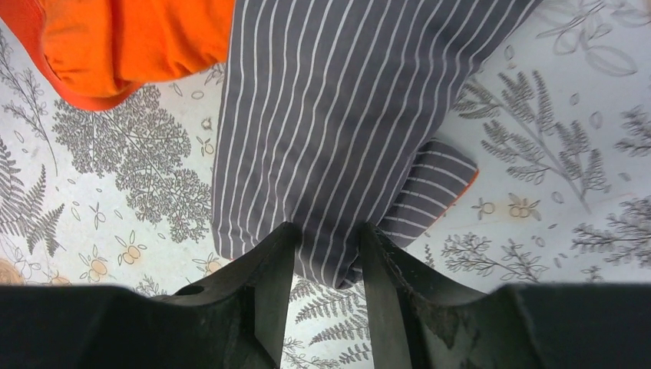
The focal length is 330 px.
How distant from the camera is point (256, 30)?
0.138 metres

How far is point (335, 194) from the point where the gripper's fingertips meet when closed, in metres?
0.016

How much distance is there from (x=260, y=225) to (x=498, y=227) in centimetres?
12.1

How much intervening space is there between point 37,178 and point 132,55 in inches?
5.61

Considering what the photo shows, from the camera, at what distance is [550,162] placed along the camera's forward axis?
15.1 centimetres

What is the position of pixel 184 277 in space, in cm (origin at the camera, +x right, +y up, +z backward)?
(-9.6, -6.0, -22.0)

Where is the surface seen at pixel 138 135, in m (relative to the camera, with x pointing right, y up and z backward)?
(-0.112, 0.031, -0.195)

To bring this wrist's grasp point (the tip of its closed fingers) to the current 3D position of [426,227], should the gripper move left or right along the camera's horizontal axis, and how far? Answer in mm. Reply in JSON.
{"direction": "right", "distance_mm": 50}

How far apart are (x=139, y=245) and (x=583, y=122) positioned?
0.258m

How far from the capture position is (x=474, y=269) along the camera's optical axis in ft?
0.572

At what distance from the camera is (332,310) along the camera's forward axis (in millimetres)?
202

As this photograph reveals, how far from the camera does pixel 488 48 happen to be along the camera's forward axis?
134mm

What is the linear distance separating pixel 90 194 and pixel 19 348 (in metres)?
0.226

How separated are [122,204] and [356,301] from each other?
16.1 centimetres

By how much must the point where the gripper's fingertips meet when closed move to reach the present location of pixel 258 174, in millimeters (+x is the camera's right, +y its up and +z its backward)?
(-34, 25, -16)

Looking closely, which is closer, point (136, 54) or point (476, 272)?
point (136, 54)

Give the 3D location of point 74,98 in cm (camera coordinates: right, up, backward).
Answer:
(-13.0, 4.6, -16.7)

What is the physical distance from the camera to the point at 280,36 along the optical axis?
135 millimetres

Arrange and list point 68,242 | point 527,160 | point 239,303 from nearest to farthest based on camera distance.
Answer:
1. point 239,303
2. point 527,160
3. point 68,242

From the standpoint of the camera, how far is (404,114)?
136 mm

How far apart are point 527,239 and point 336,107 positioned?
0.115 metres

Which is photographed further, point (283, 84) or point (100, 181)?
point (100, 181)

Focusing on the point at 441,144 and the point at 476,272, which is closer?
the point at 441,144

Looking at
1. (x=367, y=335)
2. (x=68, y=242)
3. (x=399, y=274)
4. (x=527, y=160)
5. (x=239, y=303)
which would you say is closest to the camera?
(x=239, y=303)

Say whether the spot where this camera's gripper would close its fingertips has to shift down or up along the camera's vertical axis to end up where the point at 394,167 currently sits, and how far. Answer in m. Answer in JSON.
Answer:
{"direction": "up", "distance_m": 0.028}

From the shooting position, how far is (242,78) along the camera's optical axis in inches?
5.90

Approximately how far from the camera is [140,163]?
20.0cm
